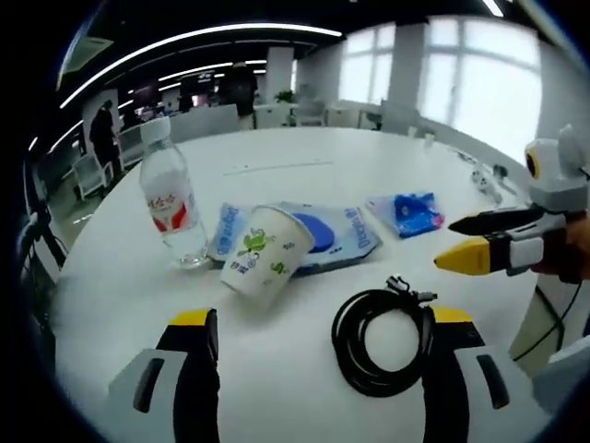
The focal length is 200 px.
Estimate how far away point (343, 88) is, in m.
3.475
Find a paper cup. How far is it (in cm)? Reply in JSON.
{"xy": [269, 251], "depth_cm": 16.4}
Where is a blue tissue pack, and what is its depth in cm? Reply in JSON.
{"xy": [410, 214], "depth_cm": 32.4}
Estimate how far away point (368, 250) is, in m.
0.238
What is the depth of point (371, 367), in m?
0.130
